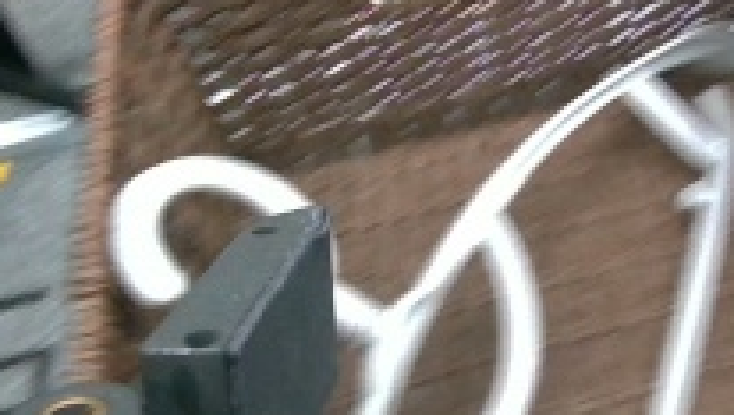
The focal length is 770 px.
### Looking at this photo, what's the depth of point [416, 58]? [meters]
0.333 m.

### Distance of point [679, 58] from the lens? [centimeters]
32.8 cm.

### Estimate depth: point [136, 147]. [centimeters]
25.0 cm.

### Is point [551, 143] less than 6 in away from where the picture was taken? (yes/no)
No.

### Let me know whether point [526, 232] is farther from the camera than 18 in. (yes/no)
No.

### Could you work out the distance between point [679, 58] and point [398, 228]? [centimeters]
14.7 cm.

